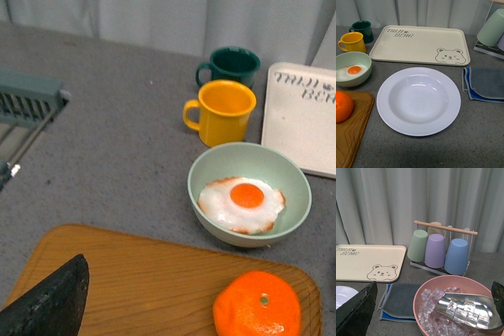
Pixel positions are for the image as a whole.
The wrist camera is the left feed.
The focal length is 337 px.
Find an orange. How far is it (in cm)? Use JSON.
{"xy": [257, 315], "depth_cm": 26.6}
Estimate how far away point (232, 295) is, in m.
0.279
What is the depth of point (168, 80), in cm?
58.9
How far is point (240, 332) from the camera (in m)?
0.263
